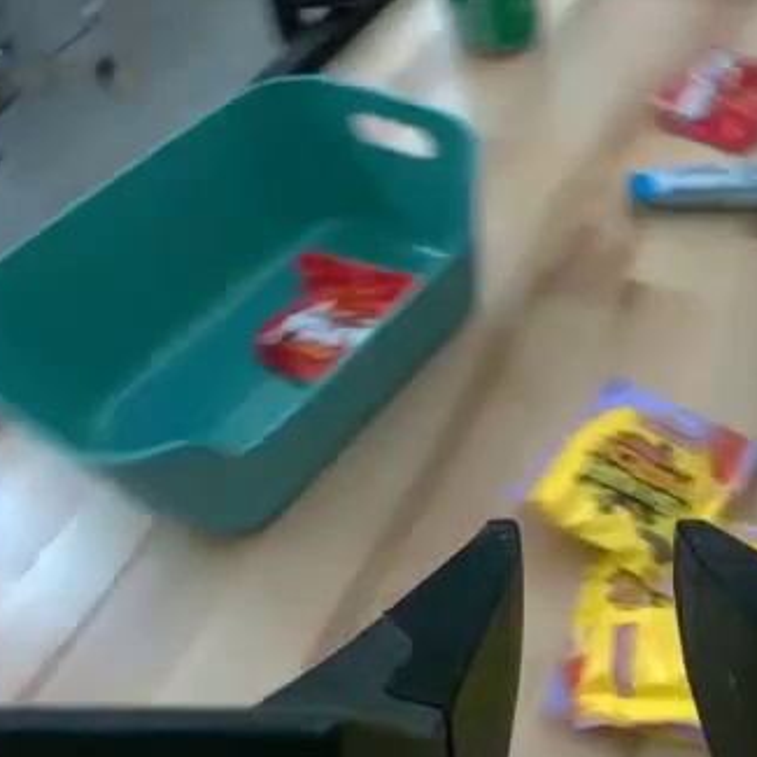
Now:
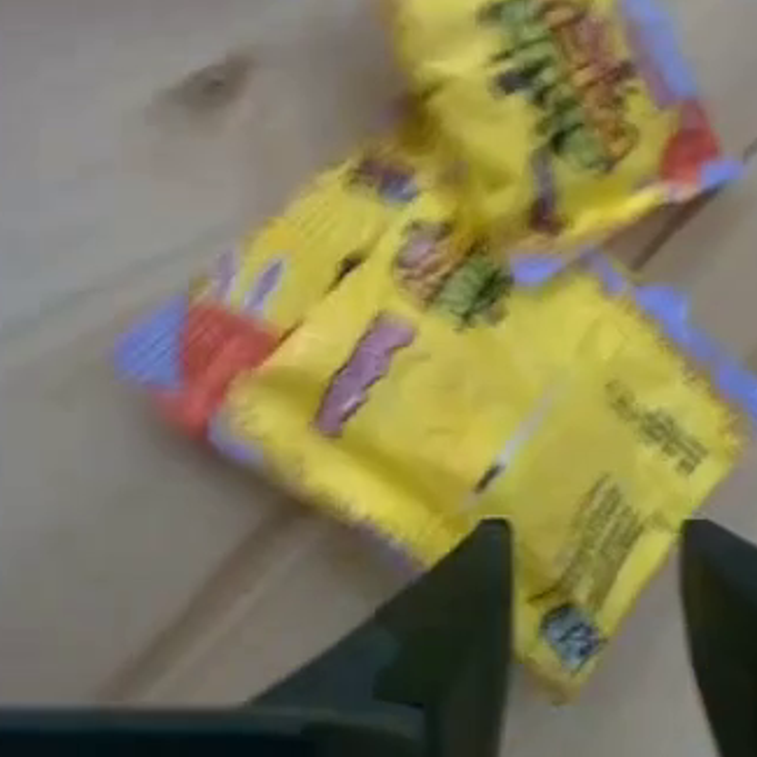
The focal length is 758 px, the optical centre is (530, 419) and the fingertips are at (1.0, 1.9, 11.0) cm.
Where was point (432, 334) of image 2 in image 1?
[643, 619]
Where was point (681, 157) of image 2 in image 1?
[725, 461]
